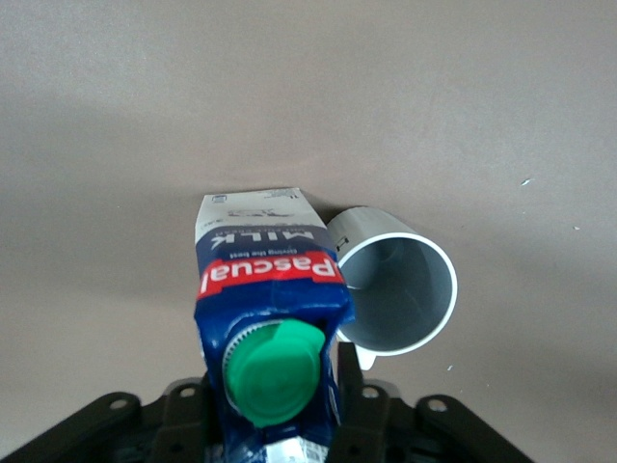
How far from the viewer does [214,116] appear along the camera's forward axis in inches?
11.15

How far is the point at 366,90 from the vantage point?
28.6cm

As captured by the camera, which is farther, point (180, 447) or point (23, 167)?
point (23, 167)

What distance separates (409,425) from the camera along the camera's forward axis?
4.23 inches

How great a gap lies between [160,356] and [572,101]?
0.410m

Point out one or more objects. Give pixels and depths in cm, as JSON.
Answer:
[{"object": "milk", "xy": [265, 288], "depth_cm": 13.0}, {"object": "cup", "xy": [399, 288], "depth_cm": 30.5}]

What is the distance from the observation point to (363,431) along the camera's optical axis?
0.091 metres

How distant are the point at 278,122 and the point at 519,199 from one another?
21.3 centimetres

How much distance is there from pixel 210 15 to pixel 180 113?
0.236 ft

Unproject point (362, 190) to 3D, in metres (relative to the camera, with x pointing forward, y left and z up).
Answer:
(0.307, -0.042, 0.037)

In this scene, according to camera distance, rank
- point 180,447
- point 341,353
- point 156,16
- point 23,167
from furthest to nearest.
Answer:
point 23,167
point 156,16
point 341,353
point 180,447

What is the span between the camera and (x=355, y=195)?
307mm

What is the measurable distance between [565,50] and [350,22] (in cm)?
17.0

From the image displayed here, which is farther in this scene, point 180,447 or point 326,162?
point 326,162

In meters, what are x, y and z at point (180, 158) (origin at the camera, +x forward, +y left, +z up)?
(0.290, 0.102, 0.060)

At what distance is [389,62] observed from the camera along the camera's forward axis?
28.2cm

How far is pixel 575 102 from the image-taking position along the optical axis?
0.300m

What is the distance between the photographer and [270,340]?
0.382 feet
